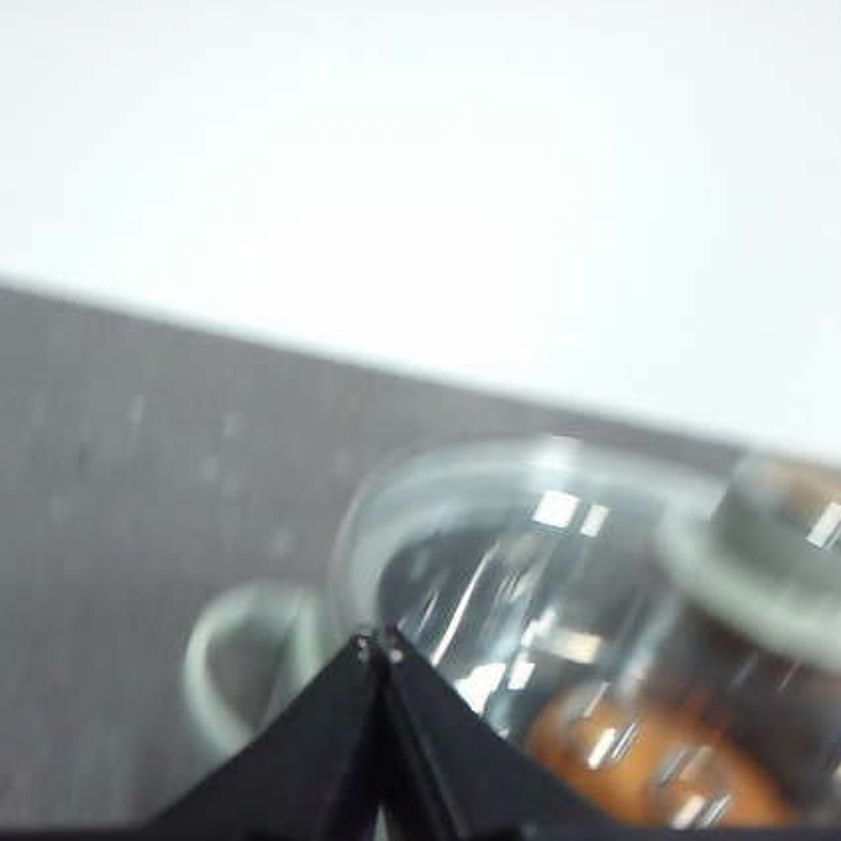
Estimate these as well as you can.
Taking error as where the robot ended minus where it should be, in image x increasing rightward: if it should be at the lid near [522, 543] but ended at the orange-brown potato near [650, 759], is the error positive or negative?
Positive.
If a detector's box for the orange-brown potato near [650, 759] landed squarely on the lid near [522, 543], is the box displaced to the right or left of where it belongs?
Left.
